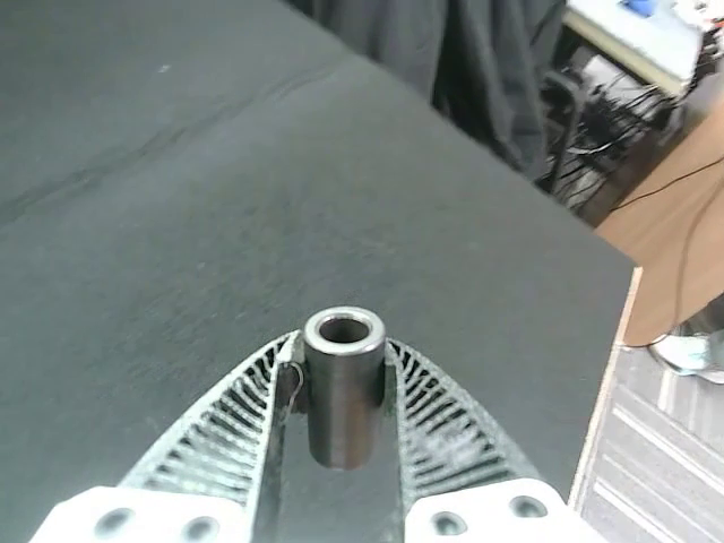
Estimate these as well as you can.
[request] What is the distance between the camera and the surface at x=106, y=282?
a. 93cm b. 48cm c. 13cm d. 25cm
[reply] d. 25cm
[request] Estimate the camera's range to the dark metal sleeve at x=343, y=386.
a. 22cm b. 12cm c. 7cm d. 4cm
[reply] b. 12cm
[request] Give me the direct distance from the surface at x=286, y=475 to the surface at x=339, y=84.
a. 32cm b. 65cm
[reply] a. 32cm
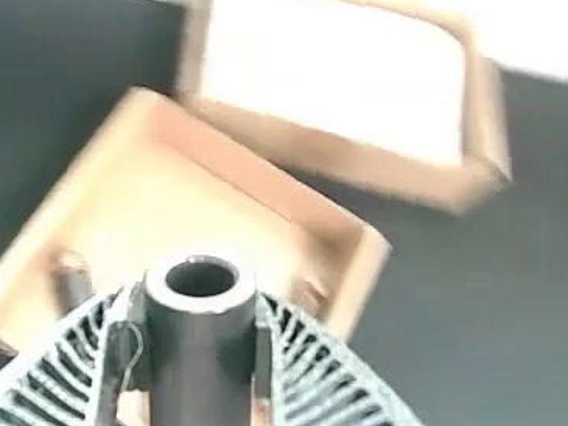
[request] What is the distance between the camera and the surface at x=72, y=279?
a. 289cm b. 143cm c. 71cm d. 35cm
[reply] d. 35cm
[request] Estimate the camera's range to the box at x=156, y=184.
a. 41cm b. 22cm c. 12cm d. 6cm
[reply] a. 41cm
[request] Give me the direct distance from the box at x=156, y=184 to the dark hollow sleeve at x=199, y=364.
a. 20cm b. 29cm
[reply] b. 29cm
